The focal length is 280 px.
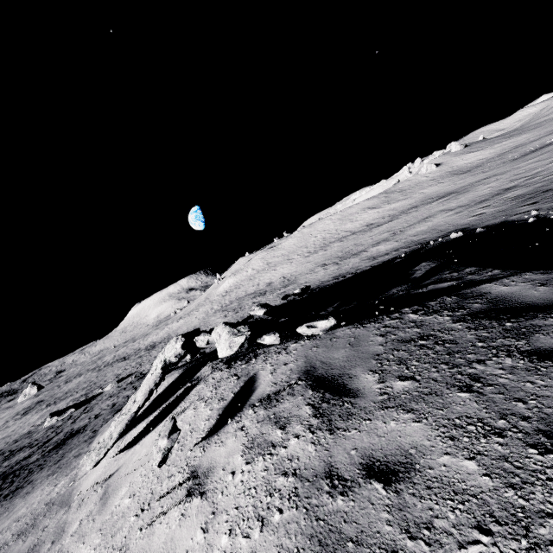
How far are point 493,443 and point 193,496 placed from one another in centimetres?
304

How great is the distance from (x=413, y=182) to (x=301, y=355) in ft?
269

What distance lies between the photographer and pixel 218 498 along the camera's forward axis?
285 cm

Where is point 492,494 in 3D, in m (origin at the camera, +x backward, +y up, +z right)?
(-1.78, -1.40, 1.39)

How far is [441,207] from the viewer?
38.8 meters

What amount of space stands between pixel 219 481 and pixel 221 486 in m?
0.11

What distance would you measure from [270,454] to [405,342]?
223 centimetres

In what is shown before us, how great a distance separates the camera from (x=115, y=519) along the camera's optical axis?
3674mm

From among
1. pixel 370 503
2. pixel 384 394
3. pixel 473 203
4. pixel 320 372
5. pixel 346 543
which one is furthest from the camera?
pixel 473 203

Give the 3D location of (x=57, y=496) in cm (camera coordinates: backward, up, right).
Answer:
(-561, -446, -444)

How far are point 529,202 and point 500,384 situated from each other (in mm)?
26635

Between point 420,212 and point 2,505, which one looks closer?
point 2,505

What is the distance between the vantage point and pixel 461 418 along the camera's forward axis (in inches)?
92.5

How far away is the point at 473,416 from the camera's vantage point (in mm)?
2332

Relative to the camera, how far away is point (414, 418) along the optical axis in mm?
2545

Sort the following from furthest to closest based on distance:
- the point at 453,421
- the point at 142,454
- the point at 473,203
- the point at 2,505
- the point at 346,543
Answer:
the point at 473,203 > the point at 2,505 > the point at 142,454 > the point at 453,421 > the point at 346,543

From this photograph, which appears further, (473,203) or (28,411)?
(28,411)

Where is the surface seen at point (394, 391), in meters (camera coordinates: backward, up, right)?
(-2.96, -1.23, 1.26)

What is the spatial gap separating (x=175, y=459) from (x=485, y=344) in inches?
174

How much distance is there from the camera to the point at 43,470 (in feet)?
29.5

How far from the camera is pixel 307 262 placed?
53.9m

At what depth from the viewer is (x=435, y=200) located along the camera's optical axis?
46438 millimetres

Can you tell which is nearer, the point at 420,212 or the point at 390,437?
the point at 390,437
